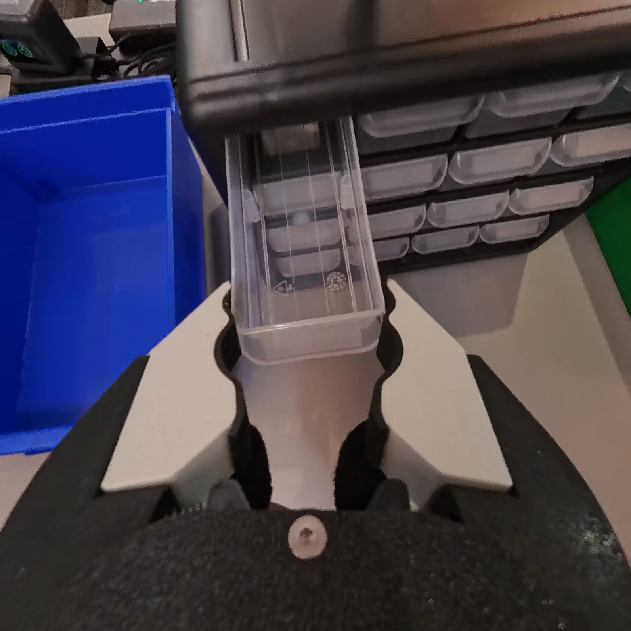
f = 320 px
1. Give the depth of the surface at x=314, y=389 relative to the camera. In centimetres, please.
30.0
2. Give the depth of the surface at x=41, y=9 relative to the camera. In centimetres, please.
33.5
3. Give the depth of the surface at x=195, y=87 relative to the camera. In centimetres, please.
12.2
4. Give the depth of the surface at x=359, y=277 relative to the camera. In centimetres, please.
14.3
